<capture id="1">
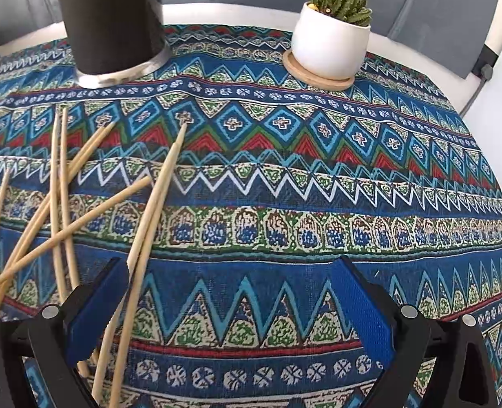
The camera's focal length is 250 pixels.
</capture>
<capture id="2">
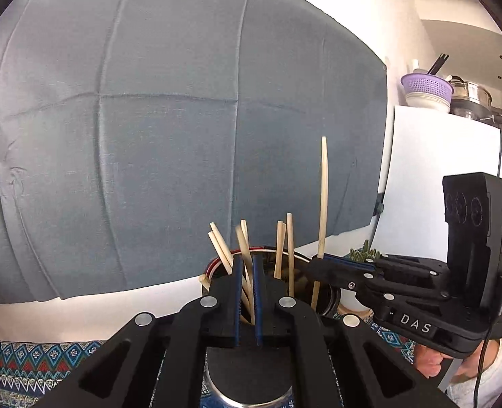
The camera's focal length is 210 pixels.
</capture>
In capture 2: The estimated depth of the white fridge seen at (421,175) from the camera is fifty-seven centimetres.
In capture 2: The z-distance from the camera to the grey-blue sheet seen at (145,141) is twenty-five centimetres.
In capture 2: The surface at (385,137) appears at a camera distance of sixty-one centimetres.
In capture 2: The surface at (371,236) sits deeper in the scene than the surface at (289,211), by thirty-two centimetres.
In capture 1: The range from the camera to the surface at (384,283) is fourteen centimetres.
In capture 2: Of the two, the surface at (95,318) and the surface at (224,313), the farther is the surface at (95,318).
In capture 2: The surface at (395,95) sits sixty centimetres from the camera.
